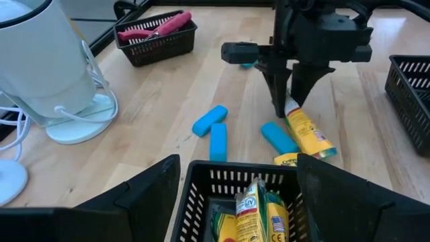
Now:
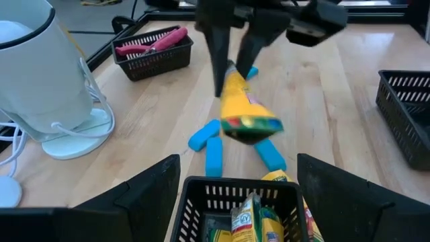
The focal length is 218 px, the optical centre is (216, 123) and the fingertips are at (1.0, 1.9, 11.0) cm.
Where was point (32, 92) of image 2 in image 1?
[34, 74]
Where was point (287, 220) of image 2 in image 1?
[292, 205]
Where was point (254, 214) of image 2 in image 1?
[259, 199]
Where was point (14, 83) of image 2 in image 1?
[15, 64]
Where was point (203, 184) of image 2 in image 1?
[207, 168]
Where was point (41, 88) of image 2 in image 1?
[43, 71]
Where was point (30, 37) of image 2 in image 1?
[30, 17]
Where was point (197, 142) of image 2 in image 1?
[201, 127]
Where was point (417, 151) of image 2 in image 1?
[427, 138]
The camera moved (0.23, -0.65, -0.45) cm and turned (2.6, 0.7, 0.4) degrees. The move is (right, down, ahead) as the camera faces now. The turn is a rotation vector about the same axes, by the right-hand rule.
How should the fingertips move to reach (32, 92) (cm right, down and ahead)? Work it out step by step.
In image 1: (34, 74)
Lens distortion: small
With the camera's turn undone = (34, 74) rotated by (-2.6, -0.7, -0.4) degrees = (31, 85)
Parallax in y = 85 - 92 = -7 px, too small to triangulate
Depth ≈ 24.8 cm
Right of the camera ≈ -21.2 cm
Down from the camera ≈ -3.6 cm
Offset = (right, down, depth) - fingertips = (-21.2, -3.6, 24.8) - (1.0, 1.9, 11.0) = (-22.2, -5.5, 13.8) cm
Is that point where the fingertips would close? no
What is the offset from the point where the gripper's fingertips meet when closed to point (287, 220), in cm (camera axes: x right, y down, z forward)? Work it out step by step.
In image 1: (292, 205)
Lens distortion: small
With the camera's turn undone = (292, 205) rotated by (-2.6, -0.7, -0.4) degrees = (291, 216)
Parallax in x = 291 - 287 = 4 px, too small to triangulate
Depth ≈ 21.7 cm
Right of the camera = (x - centre x) * depth / focal length = (287 - 216) * 21.7 / 218 = 7.1 cm
Down from the camera = (y - centre y) * depth / focal length = (220 - 123) * 21.7 / 218 = 9.7 cm
Offset = (right, down, depth) - fingertips = (7.1, 9.7, 21.7) - (1.0, 1.9, 11.0) = (6.1, 7.8, 10.7) cm
Is that point where the fingertips would close? no
